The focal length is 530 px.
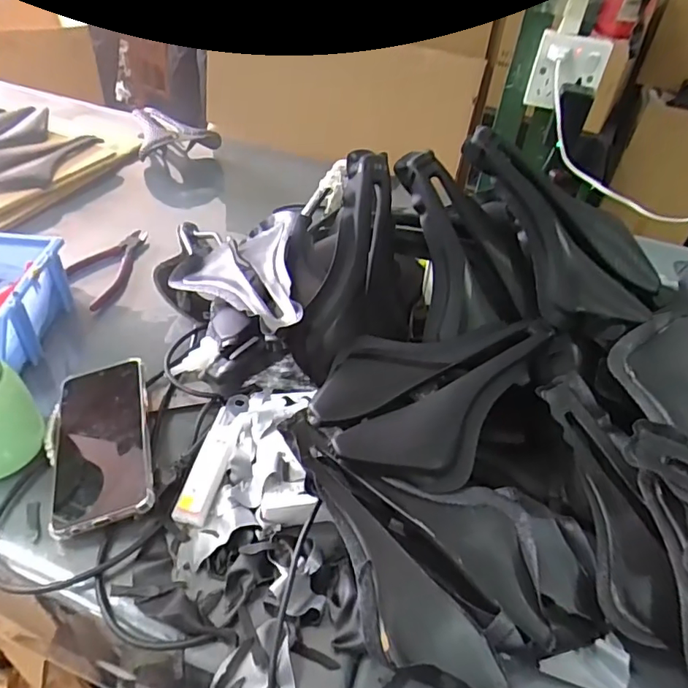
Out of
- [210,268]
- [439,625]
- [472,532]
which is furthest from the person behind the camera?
[210,268]

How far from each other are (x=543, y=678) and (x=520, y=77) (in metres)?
0.73

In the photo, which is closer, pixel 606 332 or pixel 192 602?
pixel 192 602

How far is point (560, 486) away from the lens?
1.522 ft

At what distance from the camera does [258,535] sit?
1.367ft

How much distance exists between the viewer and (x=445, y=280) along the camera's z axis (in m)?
0.50

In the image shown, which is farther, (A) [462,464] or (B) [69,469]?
(B) [69,469]

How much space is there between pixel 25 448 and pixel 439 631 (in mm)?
373

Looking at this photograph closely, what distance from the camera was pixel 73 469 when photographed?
0.53m

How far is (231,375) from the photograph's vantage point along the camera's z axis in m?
0.50

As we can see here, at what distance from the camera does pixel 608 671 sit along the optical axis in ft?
1.22

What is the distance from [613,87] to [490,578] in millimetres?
2406

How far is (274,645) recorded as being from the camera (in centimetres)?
35.5

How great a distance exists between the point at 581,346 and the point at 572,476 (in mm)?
126

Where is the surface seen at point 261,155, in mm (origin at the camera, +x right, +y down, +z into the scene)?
(-143, -329, 924)

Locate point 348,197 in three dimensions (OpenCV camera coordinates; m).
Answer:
(0.004, -0.131, 0.474)

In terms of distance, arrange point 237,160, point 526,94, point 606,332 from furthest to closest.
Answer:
point 237,160 → point 526,94 → point 606,332

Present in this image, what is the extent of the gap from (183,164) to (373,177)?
0.63 metres

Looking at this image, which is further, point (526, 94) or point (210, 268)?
point (526, 94)

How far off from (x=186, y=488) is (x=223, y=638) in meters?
0.12

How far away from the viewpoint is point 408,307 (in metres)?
0.58

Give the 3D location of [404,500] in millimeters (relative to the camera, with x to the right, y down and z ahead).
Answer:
(46, 119, 403)

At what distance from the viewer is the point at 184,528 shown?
42.3cm
